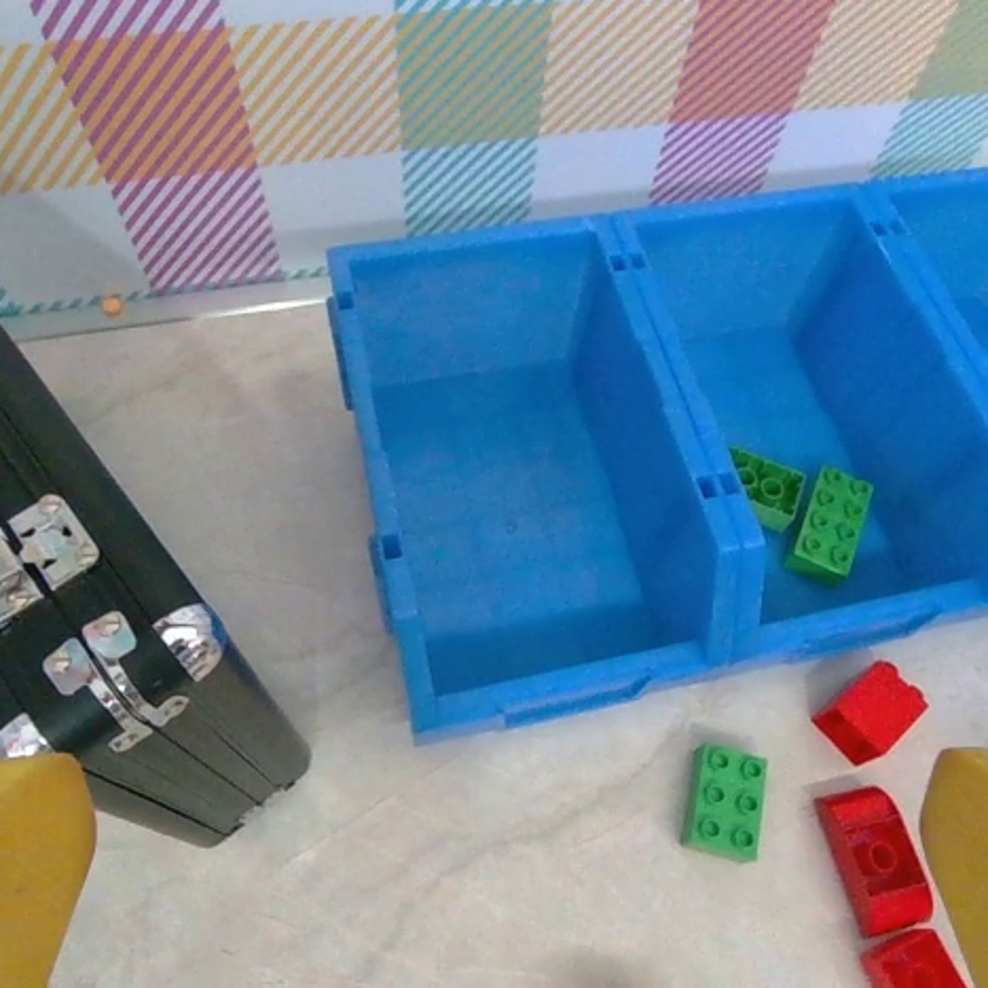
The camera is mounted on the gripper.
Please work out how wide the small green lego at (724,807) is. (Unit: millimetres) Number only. 33
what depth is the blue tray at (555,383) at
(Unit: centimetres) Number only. 52.4
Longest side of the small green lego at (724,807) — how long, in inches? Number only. 1.9
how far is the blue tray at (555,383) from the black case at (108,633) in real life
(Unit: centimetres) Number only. 35.0
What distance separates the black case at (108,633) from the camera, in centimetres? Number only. 22.0
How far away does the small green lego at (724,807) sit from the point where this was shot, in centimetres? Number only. 39.5
